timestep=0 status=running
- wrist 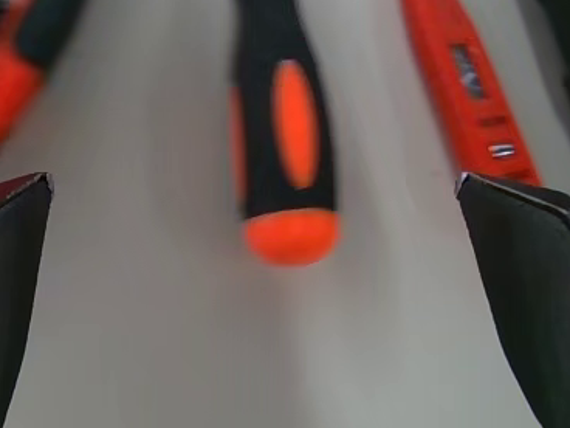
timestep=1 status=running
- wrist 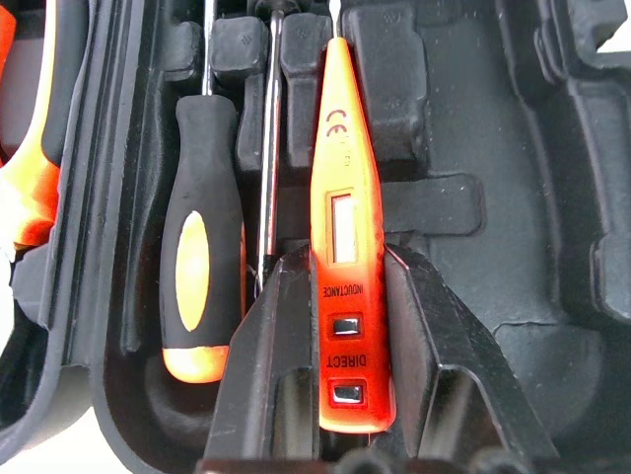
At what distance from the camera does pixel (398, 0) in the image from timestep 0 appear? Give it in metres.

I'd say 0.180 metres.

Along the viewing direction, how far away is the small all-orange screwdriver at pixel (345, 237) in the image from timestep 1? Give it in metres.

I'd estimate 0.094 metres.

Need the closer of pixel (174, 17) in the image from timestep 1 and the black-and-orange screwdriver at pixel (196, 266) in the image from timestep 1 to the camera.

The closer one is the black-and-orange screwdriver at pixel (196, 266) in the image from timestep 1.

